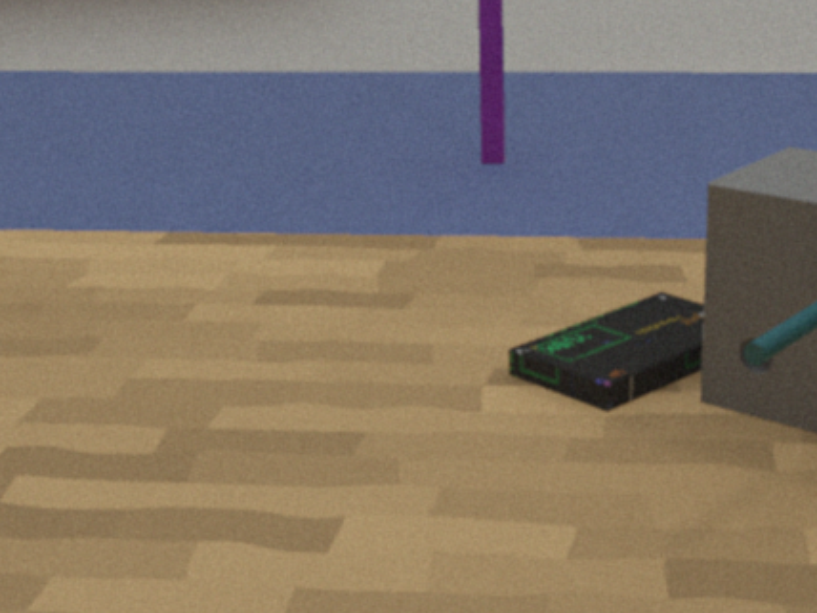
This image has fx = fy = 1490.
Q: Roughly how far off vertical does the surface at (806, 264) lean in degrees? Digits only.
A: 0
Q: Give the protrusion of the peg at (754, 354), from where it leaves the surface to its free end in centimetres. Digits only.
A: 6.6
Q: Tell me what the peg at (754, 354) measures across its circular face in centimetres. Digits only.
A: 0.7
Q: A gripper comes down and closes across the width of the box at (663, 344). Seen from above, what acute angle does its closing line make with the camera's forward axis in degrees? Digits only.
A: 41
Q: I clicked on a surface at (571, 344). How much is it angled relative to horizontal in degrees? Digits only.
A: 0
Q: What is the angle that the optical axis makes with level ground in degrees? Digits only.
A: 20
